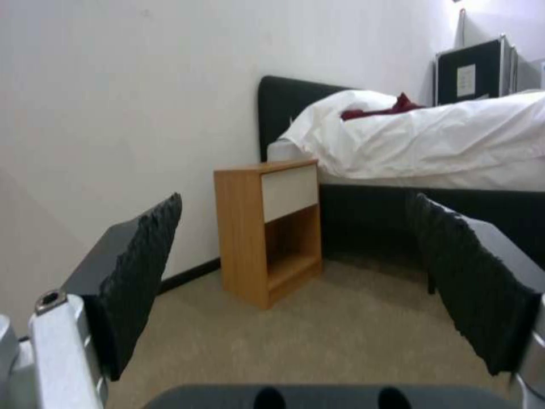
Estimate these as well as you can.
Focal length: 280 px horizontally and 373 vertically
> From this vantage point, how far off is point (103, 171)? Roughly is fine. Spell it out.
one thousand one hundred fifty-five millimetres
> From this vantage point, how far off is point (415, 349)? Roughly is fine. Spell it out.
eight hundred fifty-one millimetres
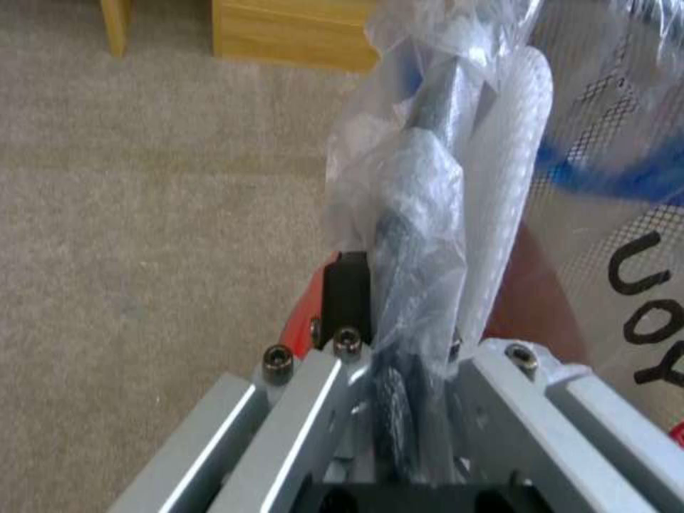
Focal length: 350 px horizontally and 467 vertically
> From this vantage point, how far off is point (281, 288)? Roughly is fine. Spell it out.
five hundred thirty millimetres
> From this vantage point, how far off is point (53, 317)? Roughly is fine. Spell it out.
four hundred thirty-three millimetres
